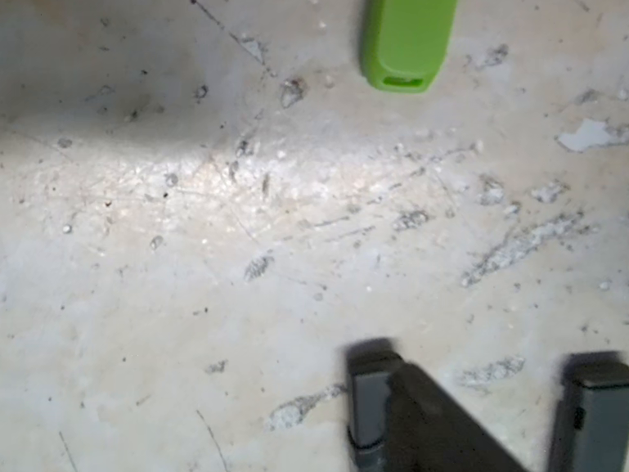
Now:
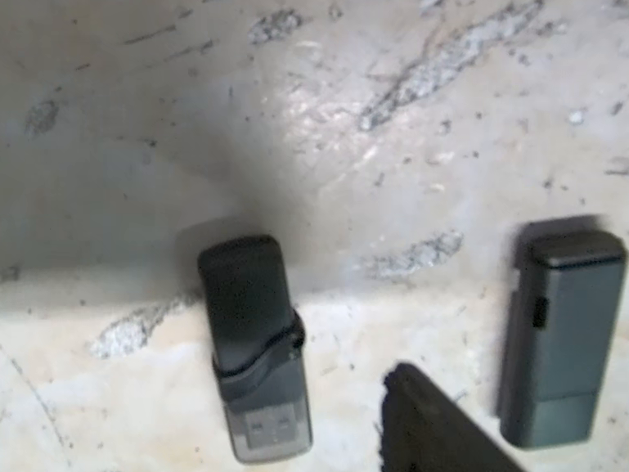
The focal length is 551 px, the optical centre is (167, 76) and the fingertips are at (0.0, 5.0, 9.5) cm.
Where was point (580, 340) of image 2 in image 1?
[606, 440]
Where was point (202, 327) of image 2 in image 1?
[342, 412]
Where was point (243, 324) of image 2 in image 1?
[377, 413]
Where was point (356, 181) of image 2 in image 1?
[455, 319]
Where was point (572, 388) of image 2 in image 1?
out of view
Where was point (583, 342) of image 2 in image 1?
[608, 441]
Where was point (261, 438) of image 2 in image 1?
out of view
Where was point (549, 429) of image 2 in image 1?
out of view
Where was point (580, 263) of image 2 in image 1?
[606, 386]
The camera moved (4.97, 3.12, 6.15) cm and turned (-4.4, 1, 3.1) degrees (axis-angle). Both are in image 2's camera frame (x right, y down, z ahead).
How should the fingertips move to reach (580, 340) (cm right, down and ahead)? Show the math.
Same point in image 1: (606, 440)
Lens distortion: small, but non-square pixels can throw off triangulation
Estimated depth ≈ 12.0 cm
Right of the camera ≈ 9.0 cm
Down from the camera ≈ 5.4 cm
From the fingertips = (right, down, depth) - fingertips = (9.0, 5.4, 12.0) - (0.0, 5.0, 9.5) = (9.0, 0.4, 2.5) cm
Would the fingertips close on that exact spot? no
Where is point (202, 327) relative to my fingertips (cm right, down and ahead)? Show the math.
Same point in image 1: (342, 412)
Lens distortion: small
Corrected for the turn = (342, 412) rotated by (4.4, -1, -3.1) degrees = (340, 346)
Shift in x = 340 - 202 = 138 px
Pixels from centre = 340 - 167 = 173 px
Depth = (focal length · move right - pixels from centre · move ahead) / shift = (551 · 4.97 - 173 · 6.15) / 138 = (2738.47 - 1063.95) / 138 = 1674.52 / 138 = 12.1 cm
Right of the camera ≈ 0.8 cm
Down from the camera ≈ 5.2 cm
From the fingertips = (right, down, depth) - fingertips = (0.8, 5.2, 12.1) - (0.0, 5.0, 9.5) = (0.8, 0.2, 2.6) cm
Would the fingertips close on that exact spot? no
